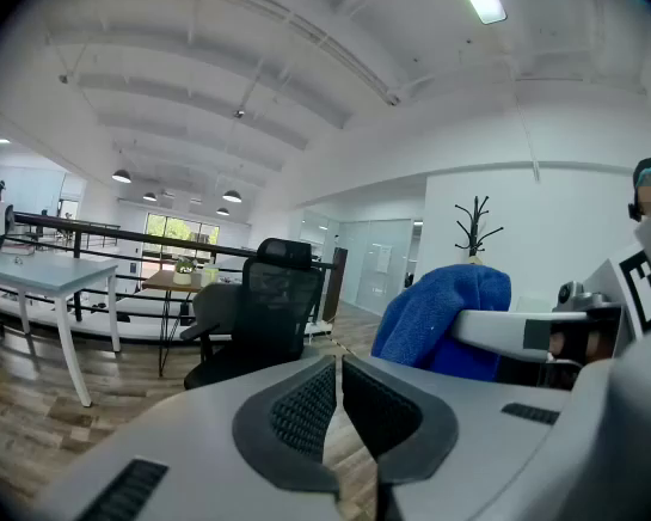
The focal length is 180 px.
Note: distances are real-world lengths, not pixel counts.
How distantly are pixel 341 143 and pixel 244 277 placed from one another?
294.4cm

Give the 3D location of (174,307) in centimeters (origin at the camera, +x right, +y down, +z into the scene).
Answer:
(-177.3, 53.2, 175.5)

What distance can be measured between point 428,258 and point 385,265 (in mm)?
2648

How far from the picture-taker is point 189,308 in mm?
1846

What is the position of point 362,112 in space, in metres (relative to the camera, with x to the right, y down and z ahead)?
(0.591, -2.527, 2.568)

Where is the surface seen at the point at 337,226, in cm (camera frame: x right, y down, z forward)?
(36.0, -105.2, 548.9)

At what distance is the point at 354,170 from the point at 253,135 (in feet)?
9.380

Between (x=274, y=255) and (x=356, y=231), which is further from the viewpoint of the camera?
(x=356, y=231)

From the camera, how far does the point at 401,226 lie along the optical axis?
3.964m

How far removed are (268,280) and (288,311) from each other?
0.763ft

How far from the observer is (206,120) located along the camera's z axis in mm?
3032

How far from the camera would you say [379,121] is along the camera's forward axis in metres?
2.247

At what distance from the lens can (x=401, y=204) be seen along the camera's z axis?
3.843m

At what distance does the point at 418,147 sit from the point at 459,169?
57.8 centimetres

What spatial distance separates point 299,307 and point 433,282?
39.64 inches

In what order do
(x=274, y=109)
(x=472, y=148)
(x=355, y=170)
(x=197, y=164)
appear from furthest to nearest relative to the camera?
1. (x=197, y=164)
2. (x=274, y=109)
3. (x=355, y=170)
4. (x=472, y=148)

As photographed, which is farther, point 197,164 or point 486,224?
point 197,164

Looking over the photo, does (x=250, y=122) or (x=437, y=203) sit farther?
(x=250, y=122)

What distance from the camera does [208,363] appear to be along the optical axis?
2.412 ft

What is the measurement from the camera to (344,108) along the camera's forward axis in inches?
102.18

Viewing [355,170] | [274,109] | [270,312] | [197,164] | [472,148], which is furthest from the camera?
[197,164]

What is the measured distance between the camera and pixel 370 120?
7.830ft

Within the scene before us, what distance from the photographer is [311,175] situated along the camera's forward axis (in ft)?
11.774
